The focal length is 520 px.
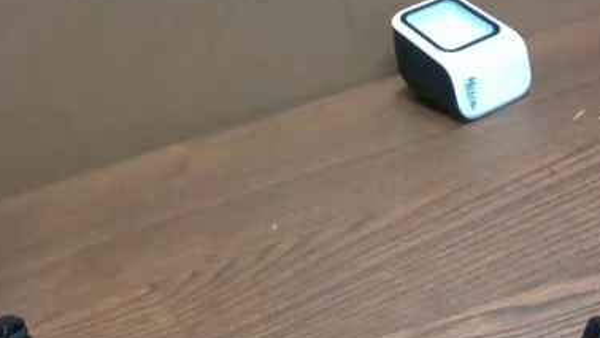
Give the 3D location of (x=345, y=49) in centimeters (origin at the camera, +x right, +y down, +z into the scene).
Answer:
(5.3, -14.0, 60.6)

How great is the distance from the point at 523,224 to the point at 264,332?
19.0cm

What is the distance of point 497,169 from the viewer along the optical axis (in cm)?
41.6

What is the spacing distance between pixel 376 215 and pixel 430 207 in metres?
0.04

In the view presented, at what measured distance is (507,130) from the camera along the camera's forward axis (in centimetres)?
46.1

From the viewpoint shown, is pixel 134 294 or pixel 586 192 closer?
pixel 586 192

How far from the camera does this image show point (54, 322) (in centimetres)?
39.0

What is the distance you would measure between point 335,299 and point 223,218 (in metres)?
0.15

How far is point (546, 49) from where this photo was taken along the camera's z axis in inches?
22.94

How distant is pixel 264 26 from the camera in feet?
1.89

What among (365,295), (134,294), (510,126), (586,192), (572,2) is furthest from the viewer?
(572,2)

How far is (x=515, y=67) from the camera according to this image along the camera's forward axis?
48.1 cm

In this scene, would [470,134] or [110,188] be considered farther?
[110,188]

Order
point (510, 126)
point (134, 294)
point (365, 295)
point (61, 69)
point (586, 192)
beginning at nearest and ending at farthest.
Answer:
point (365, 295), point (586, 192), point (134, 294), point (510, 126), point (61, 69)

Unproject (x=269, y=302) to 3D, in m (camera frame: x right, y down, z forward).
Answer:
(-0.021, 0.091, 0.353)

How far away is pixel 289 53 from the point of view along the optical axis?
1.956ft

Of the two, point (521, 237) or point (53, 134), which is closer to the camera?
point (521, 237)

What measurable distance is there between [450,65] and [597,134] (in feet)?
0.44

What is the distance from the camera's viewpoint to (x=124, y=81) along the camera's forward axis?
0.58 meters

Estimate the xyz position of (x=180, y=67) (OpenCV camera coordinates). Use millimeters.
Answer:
(-136, -115, 581)

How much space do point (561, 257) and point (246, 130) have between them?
0.37 metres

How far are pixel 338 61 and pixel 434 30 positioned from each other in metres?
0.14

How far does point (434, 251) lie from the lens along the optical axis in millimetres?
354
